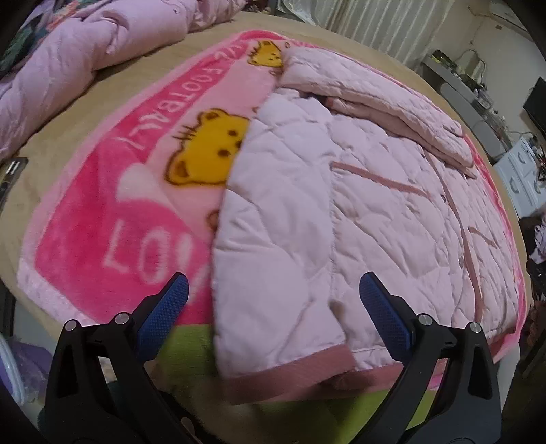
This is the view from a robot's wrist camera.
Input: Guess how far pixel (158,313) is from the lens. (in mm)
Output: 75
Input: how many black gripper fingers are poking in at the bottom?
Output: two
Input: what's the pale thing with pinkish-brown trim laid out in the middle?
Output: it looks like a folded puffy jacket or coat.
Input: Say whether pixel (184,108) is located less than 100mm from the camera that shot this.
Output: No
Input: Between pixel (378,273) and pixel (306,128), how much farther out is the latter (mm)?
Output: 84
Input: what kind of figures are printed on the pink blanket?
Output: it has yellow cartoon-like figures printed on it.
